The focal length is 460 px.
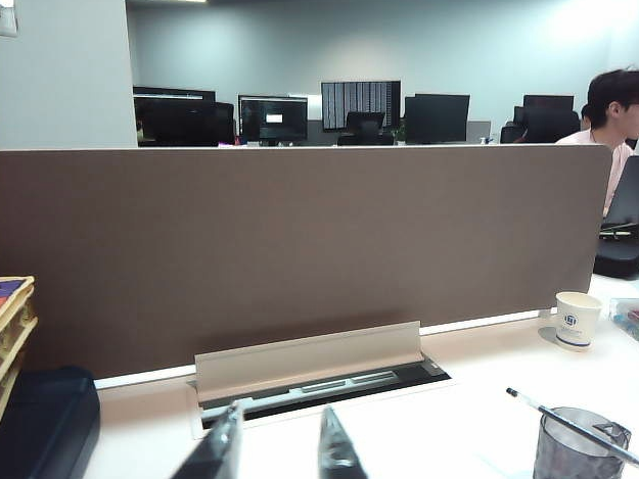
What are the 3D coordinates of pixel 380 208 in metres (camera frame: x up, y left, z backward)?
(0.049, -0.098, -0.739)

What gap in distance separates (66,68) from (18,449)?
190.8 centimetres

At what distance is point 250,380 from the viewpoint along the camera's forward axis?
698mm

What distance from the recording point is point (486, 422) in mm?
614

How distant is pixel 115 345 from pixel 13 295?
184mm

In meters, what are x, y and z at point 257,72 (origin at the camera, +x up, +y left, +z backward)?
(1.976, 0.734, -5.494)

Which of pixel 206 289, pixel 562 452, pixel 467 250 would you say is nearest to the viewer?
pixel 562 452

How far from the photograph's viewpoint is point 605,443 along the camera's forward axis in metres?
0.421

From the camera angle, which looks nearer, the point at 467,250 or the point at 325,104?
the point at 467,250

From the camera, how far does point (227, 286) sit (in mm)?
689

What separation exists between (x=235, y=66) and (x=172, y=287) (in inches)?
209.25

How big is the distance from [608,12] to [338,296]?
20.312 ft

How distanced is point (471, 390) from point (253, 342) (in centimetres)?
33.7

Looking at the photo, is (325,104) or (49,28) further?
(325,104)

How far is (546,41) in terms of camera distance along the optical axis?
5.339 m

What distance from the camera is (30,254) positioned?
0.590 metres

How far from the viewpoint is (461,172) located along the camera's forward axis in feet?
2.529

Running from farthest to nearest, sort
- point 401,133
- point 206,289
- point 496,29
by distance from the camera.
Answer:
point 496,29 → point 401,133 → point 206,289

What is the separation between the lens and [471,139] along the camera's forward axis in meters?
5.082

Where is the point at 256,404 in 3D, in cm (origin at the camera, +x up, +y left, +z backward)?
(-23.1, 8.8, -64.8)

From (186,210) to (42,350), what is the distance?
266 millimetres

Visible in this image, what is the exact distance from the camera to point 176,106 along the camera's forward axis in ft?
6.718
